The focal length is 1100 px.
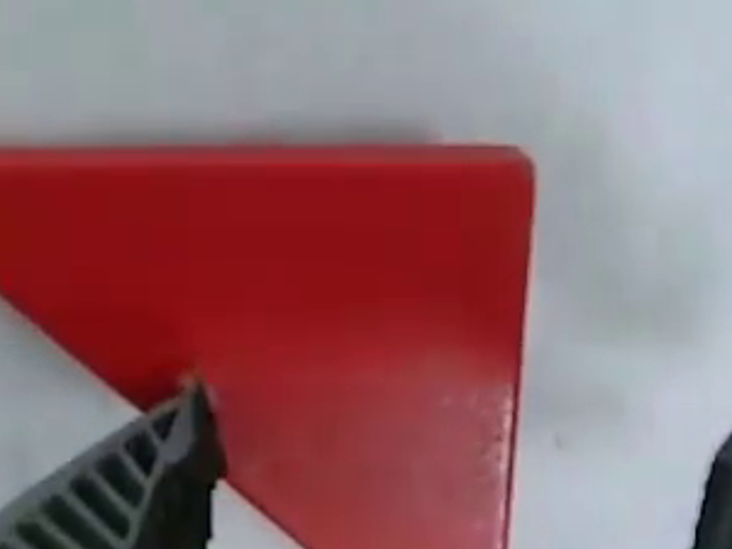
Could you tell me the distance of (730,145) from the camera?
5.83 inches

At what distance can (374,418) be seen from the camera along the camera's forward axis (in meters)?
0.135

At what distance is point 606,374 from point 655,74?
0.040m

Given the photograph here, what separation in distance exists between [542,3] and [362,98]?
0.082ft

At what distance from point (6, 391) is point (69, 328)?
0.016 metres

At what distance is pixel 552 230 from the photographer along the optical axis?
0.145m

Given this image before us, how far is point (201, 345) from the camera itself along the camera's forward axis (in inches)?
5.05

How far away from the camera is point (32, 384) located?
13.5cm

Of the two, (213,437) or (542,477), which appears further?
(542,477)

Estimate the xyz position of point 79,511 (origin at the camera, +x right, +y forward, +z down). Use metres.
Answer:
(-0.026, 0.101, 0.022)

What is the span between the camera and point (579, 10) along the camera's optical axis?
0.453ft

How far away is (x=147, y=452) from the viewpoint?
11.3 centimetres

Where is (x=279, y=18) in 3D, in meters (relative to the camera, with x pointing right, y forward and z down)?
(-0.010, 0.129, -0.030)

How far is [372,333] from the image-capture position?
0.131 m

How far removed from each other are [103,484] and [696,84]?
0.090 metres

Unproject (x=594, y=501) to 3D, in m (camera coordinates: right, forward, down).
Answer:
(0.031, 0.156, 0.031)

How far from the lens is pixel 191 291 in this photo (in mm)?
126

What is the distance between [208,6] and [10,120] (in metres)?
0.027

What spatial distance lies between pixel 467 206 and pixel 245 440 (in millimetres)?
39
